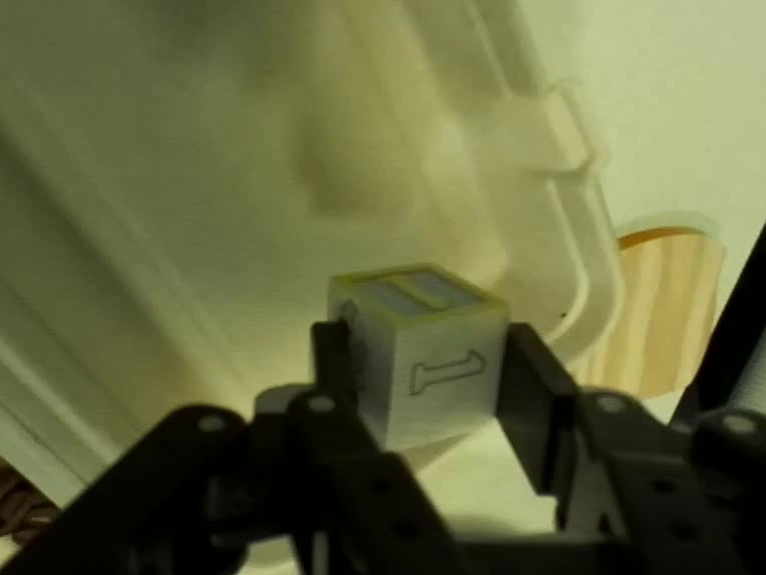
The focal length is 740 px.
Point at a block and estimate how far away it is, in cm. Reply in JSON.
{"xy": [425, 319], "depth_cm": 15.4}
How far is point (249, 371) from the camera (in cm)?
22.0
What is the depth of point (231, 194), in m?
0.193
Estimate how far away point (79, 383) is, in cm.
17.8
